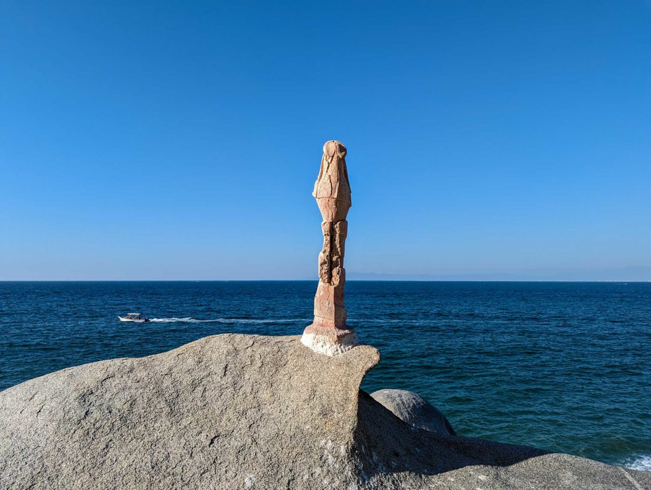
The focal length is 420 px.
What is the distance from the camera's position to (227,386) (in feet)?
35.4

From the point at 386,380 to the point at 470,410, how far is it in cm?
546

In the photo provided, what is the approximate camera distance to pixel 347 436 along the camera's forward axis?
9383 mm

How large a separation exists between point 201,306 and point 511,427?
2488 inches

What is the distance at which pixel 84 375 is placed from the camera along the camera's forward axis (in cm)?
1127

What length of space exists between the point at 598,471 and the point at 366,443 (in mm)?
5920

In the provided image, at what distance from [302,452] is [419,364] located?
2169 cm

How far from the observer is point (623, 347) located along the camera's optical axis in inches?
1410

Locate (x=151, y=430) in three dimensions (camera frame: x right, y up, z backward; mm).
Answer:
(-4072, -4333, -9711)

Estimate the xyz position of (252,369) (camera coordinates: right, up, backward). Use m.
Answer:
(-1.95, -3.34, -11.16)

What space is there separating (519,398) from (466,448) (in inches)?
538

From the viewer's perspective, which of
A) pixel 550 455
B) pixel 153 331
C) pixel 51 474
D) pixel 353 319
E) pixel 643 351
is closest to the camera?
pixel 51 474

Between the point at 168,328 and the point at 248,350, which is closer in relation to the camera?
the point at 248,350

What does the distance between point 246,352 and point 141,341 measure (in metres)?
28.8

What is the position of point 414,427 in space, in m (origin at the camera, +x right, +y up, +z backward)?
(2.61, -5.39, -12.24)

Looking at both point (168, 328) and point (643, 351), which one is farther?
point (168, 328)

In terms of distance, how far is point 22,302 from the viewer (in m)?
78.3

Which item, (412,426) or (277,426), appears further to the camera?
(412,426)

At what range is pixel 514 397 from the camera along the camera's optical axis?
906 inches

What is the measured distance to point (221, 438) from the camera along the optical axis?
952 centimetres

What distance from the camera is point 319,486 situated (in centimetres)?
859

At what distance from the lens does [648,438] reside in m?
18.0

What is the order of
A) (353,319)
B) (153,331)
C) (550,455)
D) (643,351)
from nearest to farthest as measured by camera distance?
(550,455) → (643,351) → (153,331) → (353,319)
